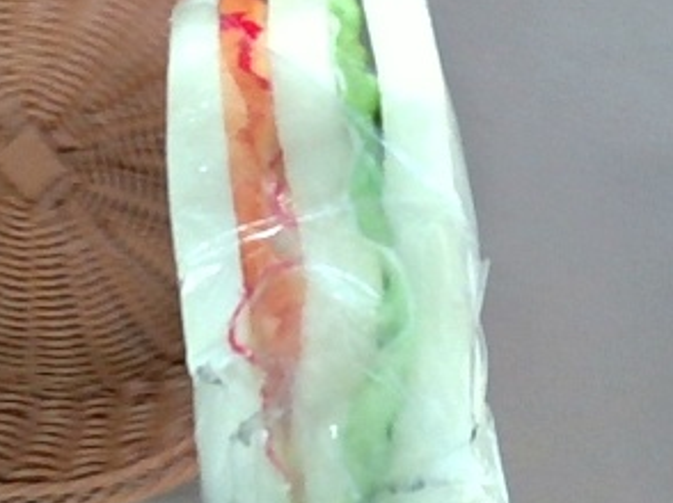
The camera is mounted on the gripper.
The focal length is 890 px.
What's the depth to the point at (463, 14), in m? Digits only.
0.371
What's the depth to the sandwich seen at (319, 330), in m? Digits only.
0.130
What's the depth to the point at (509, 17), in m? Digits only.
0.368
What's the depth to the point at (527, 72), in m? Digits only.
0.371
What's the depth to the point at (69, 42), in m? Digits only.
0.388
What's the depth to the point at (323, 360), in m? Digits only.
0.128
